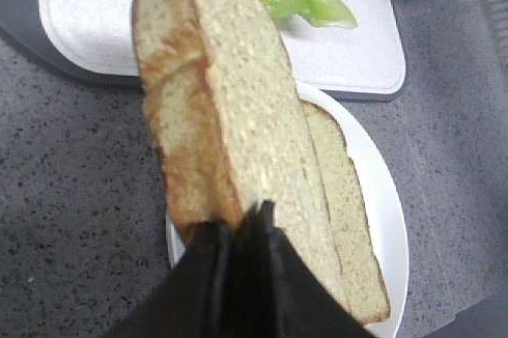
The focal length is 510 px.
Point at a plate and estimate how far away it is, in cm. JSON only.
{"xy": [386, 221], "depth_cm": 35.4}
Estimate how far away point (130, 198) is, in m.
0.26
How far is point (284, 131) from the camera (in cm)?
15.6
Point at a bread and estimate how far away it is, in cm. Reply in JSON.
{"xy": [361, 271], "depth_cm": 30.1}
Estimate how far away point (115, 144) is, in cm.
25.8
